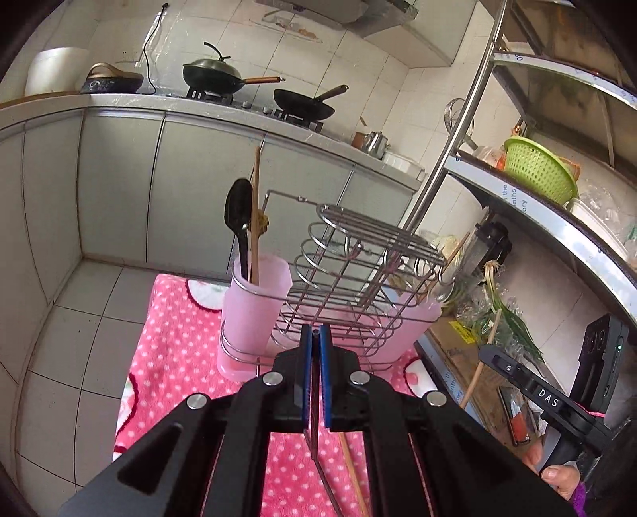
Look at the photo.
**The black spoon at pixel <237, 215> is how far from the surface at <277, 98>? I need it in cm. Answer in JSON.**
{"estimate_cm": 105.5}

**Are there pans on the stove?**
Yes, there are.

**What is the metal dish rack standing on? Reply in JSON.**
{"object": "metal dish rack", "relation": "on", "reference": "pink dotted cloth"}

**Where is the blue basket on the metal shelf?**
The basket on the metal shelf is green, not blue.

**Are the camera and the pink dotted towel at pixel <175, 338> separated by more than 13 cm? Answer in JSON.**
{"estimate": true}

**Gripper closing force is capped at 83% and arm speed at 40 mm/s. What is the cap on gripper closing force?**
The gripper closing force is capped at 83%.

